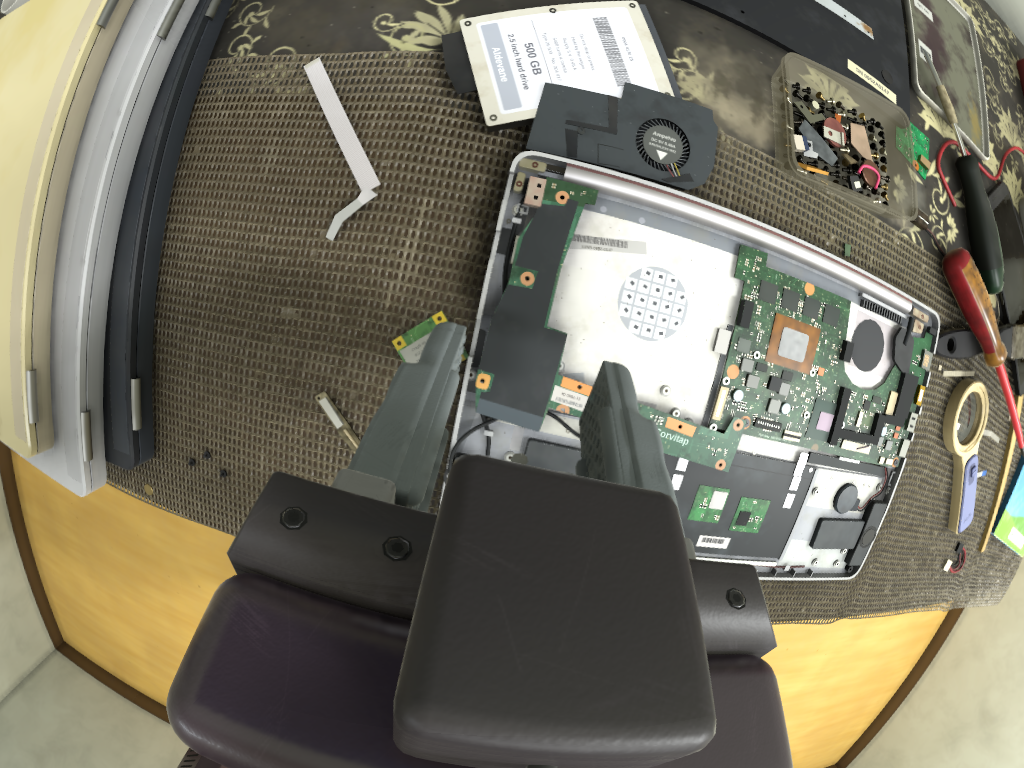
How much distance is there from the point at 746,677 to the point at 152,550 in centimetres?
168.5

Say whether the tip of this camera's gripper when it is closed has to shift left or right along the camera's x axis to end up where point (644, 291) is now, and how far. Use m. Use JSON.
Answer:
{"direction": "right", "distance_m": 0.059}

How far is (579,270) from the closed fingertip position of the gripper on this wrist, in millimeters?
75

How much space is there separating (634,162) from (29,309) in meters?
0.343

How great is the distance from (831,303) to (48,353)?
0.463 meters

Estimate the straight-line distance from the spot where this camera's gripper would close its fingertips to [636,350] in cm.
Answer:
8.0

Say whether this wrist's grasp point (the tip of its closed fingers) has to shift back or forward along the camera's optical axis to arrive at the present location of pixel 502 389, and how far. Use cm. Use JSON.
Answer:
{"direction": "forward", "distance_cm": 5.1}

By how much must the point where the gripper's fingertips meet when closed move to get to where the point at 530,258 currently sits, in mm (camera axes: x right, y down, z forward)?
(3, -54, 40)

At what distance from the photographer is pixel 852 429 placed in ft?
0.728

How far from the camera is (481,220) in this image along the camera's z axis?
0.692 ft

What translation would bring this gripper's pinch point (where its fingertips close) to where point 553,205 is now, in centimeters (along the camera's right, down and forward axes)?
(1.4, -7.9, 3.6)

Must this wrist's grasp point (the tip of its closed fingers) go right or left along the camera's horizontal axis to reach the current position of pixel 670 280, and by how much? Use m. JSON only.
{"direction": "right", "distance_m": 0.073}

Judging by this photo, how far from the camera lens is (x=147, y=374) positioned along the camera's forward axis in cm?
21.4

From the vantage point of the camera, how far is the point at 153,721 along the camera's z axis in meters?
1.145

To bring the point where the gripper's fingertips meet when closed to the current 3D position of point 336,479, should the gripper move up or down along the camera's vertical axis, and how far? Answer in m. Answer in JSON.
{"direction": "down", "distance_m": 0.022}

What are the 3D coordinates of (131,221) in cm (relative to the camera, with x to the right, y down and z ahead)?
(-21.8, -9.3, 17.9)

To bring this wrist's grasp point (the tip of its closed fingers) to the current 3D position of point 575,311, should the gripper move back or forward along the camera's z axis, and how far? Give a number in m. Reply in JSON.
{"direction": "forward", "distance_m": 0.052}

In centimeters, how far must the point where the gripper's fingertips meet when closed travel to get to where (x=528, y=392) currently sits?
5.2

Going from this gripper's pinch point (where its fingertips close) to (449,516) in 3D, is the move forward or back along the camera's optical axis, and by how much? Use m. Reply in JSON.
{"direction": "back", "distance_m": 0.111}

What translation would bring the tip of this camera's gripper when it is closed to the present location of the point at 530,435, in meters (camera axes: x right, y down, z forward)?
(0.004, 0.028, 0.063)
